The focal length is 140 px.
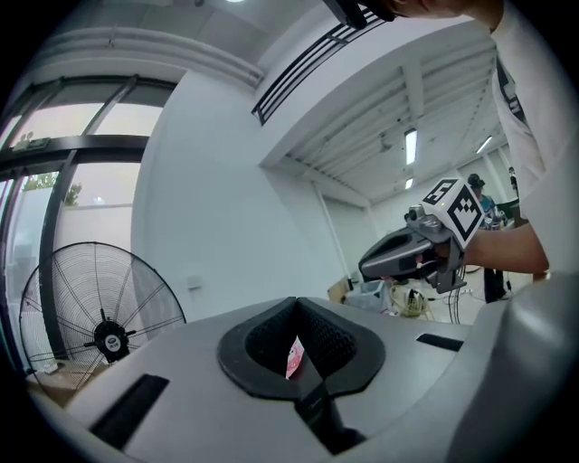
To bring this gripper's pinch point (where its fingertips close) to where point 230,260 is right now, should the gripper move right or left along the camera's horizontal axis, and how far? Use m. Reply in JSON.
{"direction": "left", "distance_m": 0.497}

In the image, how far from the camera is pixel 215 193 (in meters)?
1.088

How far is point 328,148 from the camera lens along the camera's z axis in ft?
6.482

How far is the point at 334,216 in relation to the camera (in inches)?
113.82

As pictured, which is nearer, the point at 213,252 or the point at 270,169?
the point at 213,252

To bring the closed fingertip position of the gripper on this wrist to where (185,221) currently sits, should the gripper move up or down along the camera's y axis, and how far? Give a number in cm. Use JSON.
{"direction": "up", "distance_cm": 12.3}

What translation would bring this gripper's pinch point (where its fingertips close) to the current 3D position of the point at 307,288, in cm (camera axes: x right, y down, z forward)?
(14.0, 58.5, 132.1)

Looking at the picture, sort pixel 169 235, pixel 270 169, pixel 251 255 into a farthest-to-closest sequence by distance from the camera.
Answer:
1. pixel 270 169
2. pixel 251 255
3. pixel 169 235

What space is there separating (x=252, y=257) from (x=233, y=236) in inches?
9.36

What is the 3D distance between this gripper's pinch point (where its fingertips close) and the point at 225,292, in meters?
0.996

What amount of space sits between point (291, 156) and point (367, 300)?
229.3cm

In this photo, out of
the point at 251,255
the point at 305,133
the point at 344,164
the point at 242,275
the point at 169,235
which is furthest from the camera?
the point at 344,164

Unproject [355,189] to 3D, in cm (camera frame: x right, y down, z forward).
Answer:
(187.8, -126.6, 390.6)

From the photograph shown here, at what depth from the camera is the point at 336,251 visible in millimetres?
2169

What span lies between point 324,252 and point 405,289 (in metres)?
2.390

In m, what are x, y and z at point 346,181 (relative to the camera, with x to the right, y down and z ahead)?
(1.367, -1.272, 3.286)

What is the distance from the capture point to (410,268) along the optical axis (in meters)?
0.159

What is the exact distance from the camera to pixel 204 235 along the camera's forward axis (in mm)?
920

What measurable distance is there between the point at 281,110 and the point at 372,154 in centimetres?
197.4

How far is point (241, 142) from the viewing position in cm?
152.2

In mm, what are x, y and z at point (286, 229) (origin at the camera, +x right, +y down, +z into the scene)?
(-82, -17, 1540)

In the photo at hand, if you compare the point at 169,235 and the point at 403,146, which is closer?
the point at 169,235

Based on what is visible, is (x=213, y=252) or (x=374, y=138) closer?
(x=213, y=252)

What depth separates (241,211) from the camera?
3.986ft

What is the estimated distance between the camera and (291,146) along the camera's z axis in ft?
4.756

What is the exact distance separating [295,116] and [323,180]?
5.143ft

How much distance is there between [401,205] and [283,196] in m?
5.191
